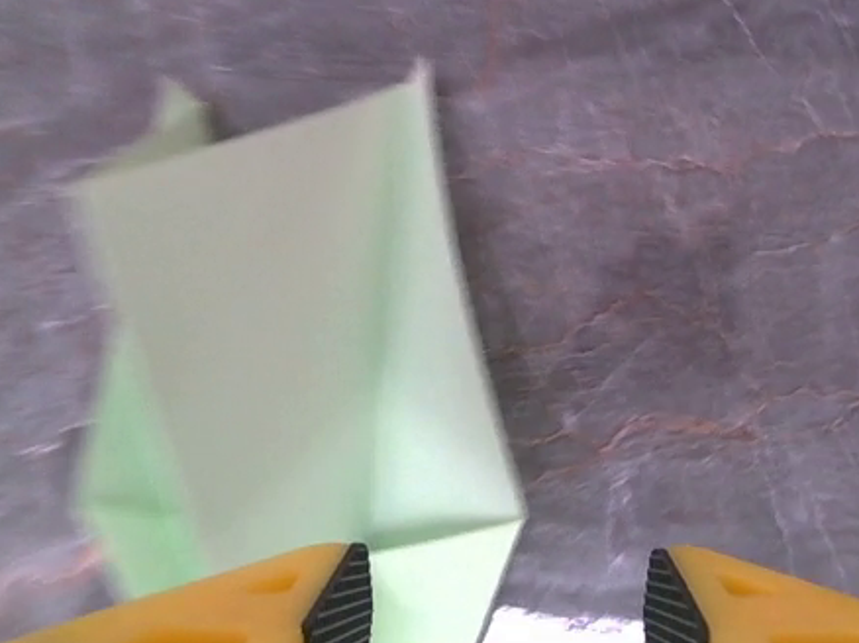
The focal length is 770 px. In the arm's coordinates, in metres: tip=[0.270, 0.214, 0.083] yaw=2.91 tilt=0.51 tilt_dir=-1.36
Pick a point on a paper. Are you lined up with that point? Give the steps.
Paper: pixel (295, 398)
Where the gripper would land: (586, 456)
Error right in the image: about -0.050 m
Error up in the image: about 0.015 m
Image right, in the arm's axes = (cos(yaw), sin(yaw)) = (cos(2.91), sin(2.91)) = (-0.973, 0.230)
Image up, in the arm's axes = (-sin(yaw), cos(yaw)) = (-0.230, -0.973)
Move = error right * image right + error up * image up = -0.050 * (-0.973, 0.230) + 0.015 * (-0.230, -0.973) = (0.045, -0.026) m
Goal = tip + move = (0.270, 0.214) + (0.045, -0.026) = (0.315, 0.188) m
Distance to move = sqrt(0.045^2 + (-0.026)^2) = 0.052 m
Lined up (within 0.02 m)? 0.052 >= 0.02, so no
